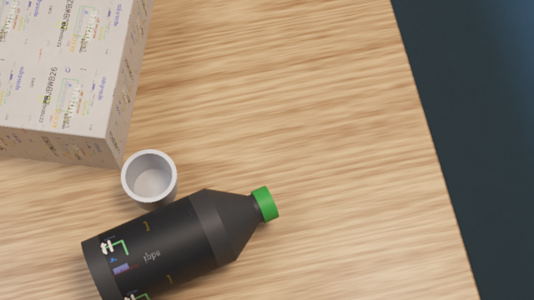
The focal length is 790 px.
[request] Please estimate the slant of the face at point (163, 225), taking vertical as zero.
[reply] About 71 degrees.
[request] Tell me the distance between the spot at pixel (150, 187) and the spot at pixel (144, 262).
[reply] About 101 mm.
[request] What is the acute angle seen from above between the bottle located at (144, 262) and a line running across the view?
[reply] About 25 degrees.
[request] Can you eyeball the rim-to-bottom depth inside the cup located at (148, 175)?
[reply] About 36 mm.
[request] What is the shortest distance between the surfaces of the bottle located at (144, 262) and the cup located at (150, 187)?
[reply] About 6 mm.
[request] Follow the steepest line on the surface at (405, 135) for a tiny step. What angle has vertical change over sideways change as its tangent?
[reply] About 0 degrees.
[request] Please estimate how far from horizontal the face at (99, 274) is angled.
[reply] About 10 degrees.
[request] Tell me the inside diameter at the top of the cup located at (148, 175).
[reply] About 40 mm.
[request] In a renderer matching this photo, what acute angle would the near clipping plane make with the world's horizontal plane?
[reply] About 20 degrees.
